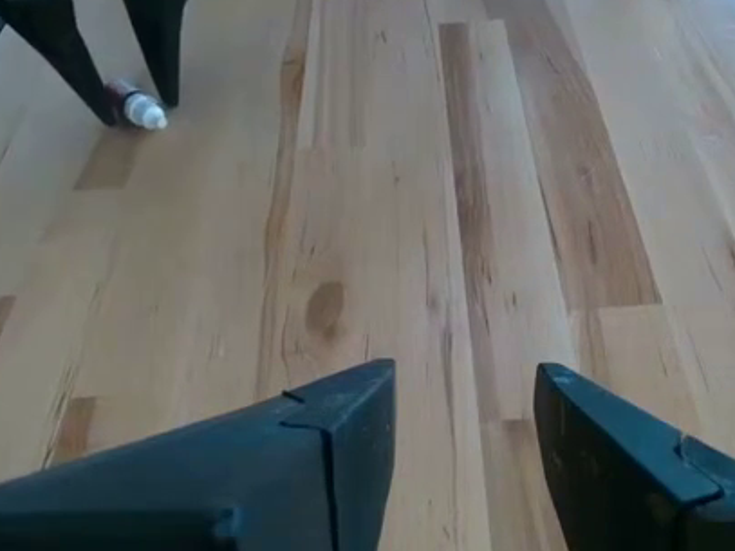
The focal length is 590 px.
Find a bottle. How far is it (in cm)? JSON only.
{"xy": [139, 105], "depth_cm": 34.4}
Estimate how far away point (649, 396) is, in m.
0.24
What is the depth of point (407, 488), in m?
0.23
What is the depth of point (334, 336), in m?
0.27
